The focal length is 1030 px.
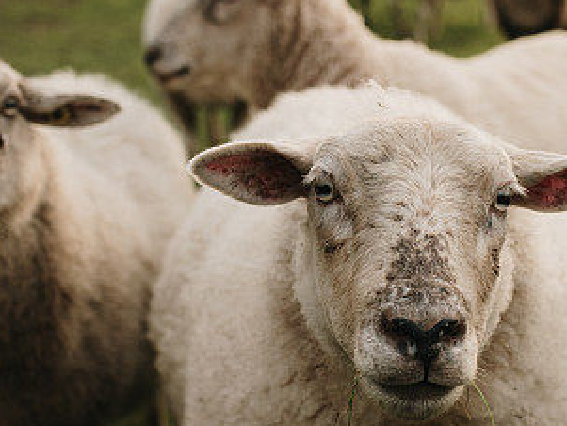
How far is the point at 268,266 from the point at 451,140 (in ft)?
2.48

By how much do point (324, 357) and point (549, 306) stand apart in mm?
672

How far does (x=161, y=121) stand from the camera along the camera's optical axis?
15.8ft

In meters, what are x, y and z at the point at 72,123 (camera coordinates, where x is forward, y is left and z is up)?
(3.61, 0.72, 0.31)

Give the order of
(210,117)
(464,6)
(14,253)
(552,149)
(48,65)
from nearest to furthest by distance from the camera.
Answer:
(14,253) < (552,149) < (210,117) < (48,65) < (464,6)

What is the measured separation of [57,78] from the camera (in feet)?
14.6

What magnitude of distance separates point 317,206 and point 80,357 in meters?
1.47

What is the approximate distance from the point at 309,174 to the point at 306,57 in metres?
2.55

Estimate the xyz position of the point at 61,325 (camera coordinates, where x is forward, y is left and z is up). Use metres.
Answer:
(3.58, 0.75, -0.38)

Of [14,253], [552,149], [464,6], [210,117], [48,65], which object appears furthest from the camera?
[464,6]

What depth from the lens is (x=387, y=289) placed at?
2181 mm

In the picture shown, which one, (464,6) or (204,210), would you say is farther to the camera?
(464,6)

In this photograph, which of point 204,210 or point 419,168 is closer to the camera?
point 419,168

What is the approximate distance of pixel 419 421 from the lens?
2404 millimetres

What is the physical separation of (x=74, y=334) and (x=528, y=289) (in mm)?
1634

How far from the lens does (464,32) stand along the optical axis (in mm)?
11951

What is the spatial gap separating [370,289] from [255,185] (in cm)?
54

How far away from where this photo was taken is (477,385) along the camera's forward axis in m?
2.66

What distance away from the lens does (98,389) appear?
12.1ft

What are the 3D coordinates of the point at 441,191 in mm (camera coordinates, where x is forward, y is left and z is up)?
(2330, -364, 50)

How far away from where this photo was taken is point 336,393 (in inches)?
107

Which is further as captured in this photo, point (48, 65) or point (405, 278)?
point (48, 65)

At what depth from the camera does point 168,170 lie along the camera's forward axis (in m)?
4.56
